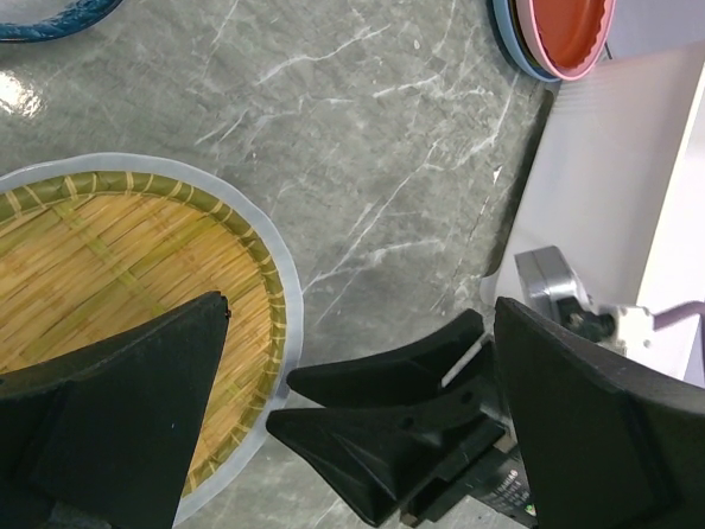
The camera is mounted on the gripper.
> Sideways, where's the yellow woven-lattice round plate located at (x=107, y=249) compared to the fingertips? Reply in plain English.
The arm's lateral step to align the jaws with the yellow woven-lattice round plate located at (x=107, y=249) is 11.8 cm left.
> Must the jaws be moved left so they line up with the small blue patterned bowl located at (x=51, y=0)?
Yes
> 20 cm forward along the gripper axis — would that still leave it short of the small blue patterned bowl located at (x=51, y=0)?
No
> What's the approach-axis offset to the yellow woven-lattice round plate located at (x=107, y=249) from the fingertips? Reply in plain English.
The remaining forward travel before the fingers are even with the yellow woven-lattice round plate located at (x=107, y=249) is 5.0 cm.
